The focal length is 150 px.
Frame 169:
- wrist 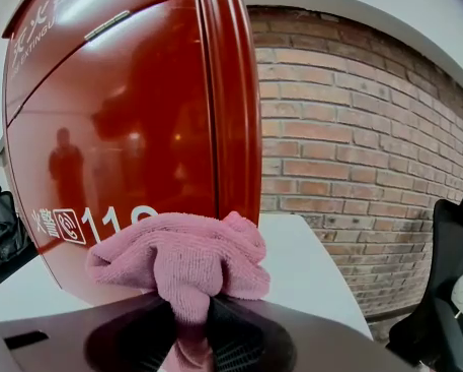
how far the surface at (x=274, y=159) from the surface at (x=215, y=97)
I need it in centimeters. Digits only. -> 42.4
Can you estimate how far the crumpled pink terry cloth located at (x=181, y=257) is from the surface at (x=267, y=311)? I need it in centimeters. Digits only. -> 5.0
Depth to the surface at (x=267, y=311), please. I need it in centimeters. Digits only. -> 6.0
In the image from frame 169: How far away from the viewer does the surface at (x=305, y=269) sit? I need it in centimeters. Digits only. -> 27.6
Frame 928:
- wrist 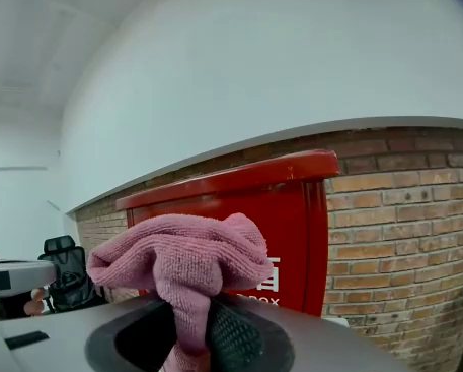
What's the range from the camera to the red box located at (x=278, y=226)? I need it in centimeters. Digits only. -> 15.4
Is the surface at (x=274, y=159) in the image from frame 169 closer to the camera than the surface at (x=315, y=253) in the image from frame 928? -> No.
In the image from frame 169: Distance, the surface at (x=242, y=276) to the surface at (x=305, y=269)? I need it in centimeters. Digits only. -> 27.5
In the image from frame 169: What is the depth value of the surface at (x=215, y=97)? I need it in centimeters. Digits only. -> 8.6
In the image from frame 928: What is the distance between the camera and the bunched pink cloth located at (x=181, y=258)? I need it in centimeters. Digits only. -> 6.5
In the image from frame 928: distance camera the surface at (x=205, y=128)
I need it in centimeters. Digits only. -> 54.7
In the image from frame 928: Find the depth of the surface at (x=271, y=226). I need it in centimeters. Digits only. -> 15.7
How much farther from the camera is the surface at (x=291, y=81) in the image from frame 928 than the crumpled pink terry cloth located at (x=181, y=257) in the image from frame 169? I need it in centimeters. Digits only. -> 38.5
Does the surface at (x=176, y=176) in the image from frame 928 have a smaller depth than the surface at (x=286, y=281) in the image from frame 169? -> No.
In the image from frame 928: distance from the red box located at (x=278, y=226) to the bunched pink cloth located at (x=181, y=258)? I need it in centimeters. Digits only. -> 11.4
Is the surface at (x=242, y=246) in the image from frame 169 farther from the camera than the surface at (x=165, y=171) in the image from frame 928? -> No.
